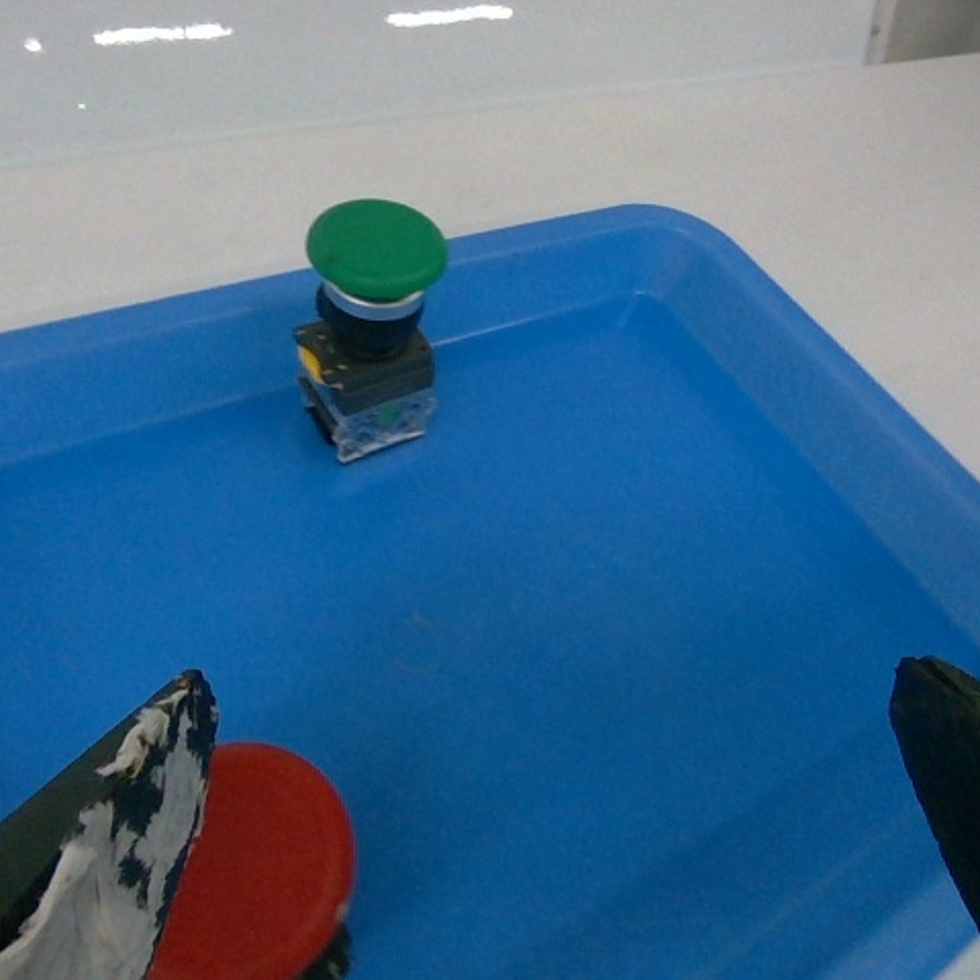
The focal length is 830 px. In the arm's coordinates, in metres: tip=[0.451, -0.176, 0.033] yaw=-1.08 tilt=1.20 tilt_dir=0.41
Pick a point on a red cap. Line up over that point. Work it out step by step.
Red cap: at (264, 889)
Where the gripper would land: (433, 916)
Offset right in the image ≈ -0.036 m
Offset up in the image ≈ -0.012 m (measured in the arm's xy plane; from this camera angle, the point appears above the landing spot)
Image right, in the arm's axes = (cos(yaw), sin(yaw)) = (cos(-1.08), sin(-1.08)) = (0.471, -0.882)
Image up, in the arm's axes = (-sin(yaw), cos(yaw)) = (0.882, 0.471)
Move = offset right × image right + offset up × image up = -0.036 × (0.471, -0.882) + (-0.012) × (0.882, 0.471) = (-0.028, 0.026) m
New position = tip + move = (0.451, -0.176) + (-0.028, 0.026) = (0.423, -0.150) m
Distance to move = √((-0.028)² + 0.026²) = 0.038 m
Already lined up (within 0.02 m)? 0.038 ≥ 0.02, so no
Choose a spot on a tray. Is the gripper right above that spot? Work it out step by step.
Tray: at (582, 633)
Where the gripper would land: (433, 916)
Offset right in the image ≈ 0.044 m
Offset up in the image ≈ 0.081 m
Image right, in the arm's axes = (cos(yaw), sin(yaw)) = (cos(-1.08), sin(-1.08)) = (0.471, -0.882)
Image up, in the arm's axes = (-sin(yaw), cos(yaw)) = (0.882, 0.471)
Move = offset right × image right + offset up × image up = 0.044 × (0.471, -0.882) + 0.081 × (0.882, 0.471) = (0.092, -0.001) m
New position = tip + move = (0.451, -0.176) + (0.092, -0.001) = (0.543, -0.177) m
Distance to move = √(0.092² + (-0.001)²) = 0.092 m
Lined up (within 0.02 m)? 0.092 ≥ 0.02, so no
